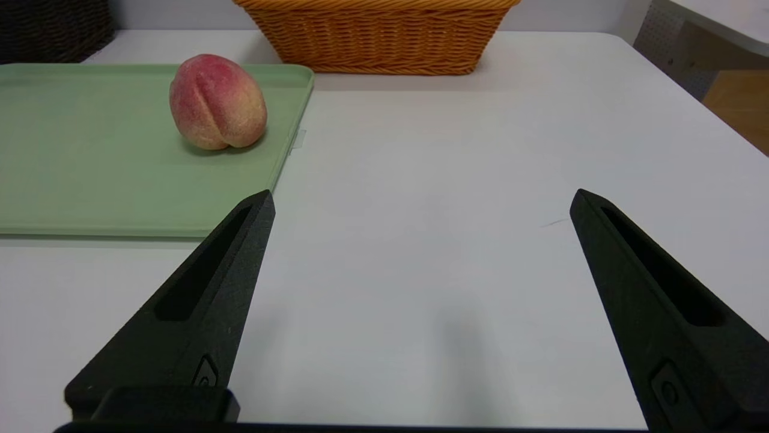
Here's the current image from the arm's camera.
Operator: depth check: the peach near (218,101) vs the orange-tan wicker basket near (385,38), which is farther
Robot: Probably the orange-tan wicker basket.
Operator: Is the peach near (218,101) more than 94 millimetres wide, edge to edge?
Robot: no
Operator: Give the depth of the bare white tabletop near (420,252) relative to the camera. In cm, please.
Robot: About 24.9 centimetres from the camera.
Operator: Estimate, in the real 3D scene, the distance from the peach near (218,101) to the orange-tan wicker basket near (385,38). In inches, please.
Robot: About 8.0 inches, straight-line.
